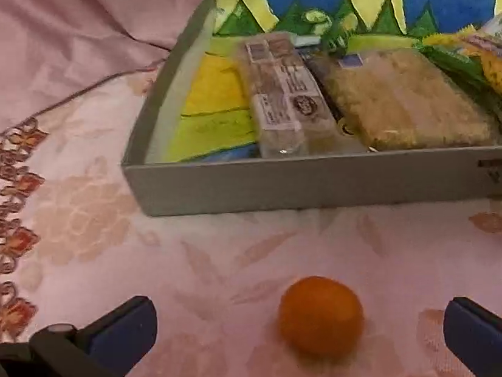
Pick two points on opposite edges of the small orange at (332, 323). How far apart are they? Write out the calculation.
Actual size: about 3.3 cm
Opposite edges: (277, 310), (363, 331)
Apparent size = sqrt((363 - 277)^2 + (331 - 310)^2) = 89 px
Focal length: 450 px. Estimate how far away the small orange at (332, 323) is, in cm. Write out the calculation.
Depth = focal length * actual size / apparent size = 450 * 3.3 / 89 = 16.7 cm
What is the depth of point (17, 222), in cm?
22.9
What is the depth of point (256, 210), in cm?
22.4
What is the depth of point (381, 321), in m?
0.179
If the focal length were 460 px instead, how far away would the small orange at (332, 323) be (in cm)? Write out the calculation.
Depth = focal length * actual size / apparent size = 460 * 3.3 / 89 = 17.1 cm
